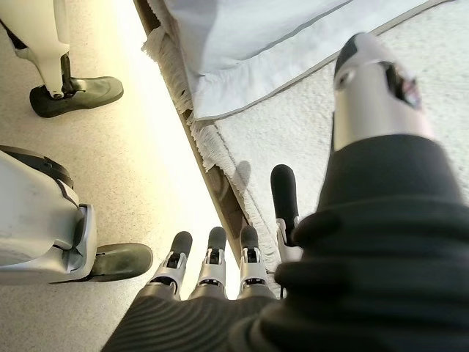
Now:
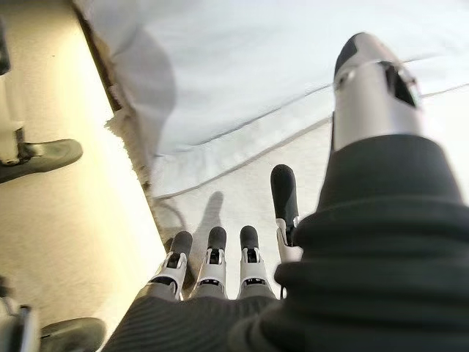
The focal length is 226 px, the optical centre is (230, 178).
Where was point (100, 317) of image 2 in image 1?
[147, 244]
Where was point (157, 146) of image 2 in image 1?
[199, 62]
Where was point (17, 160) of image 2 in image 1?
[62, 94]
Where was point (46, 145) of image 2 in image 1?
[88, 81]
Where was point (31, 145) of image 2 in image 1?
[75, 80]
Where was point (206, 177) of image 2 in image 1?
[252, 98]
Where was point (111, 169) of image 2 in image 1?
[150, 107]
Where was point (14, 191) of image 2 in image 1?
[64, 126]
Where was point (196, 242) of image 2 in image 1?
[239, 170]
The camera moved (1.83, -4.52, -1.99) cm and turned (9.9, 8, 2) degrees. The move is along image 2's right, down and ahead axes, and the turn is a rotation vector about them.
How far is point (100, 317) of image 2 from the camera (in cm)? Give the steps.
In image 1: (147, 244)
Lens distortion: small
With the camera's turn undone = (147, 244) rotated by (-9.9, -8, -2) degrees = (105, 299)
Parallax in y = 299 − 317 = -18 px
Pixels from centre = 299 − 178 = 121 px
Depth = (focal length × move down − pixels from centre × move ahead) / parallax = (226 × (-4.52) − 121 × (-1.99)) / (-18) = (-1021.52 − (-240.79)) / (-18) = -780.73 / (-18) = 43.4 cm
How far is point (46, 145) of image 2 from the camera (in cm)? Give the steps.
In image 1: (88, 81)
Lens distortion: small
With the camera's turn undone = (88, 81) rotated by (-9.9, -8, -2) degrees = (47, 123)
Parallax in y = 123 − 145 = -22 px
Pixels from centre = 123 − 178 = -55 px
Depth = (focal length × move down − pixels from centre × move ahead) / parallax = (226 × (-4.52) − (-55) × (-1.99)) / (-22) = (-1021.52 − 109.45) / (-22) = -1130.97 / (-22) = 51.4 cm
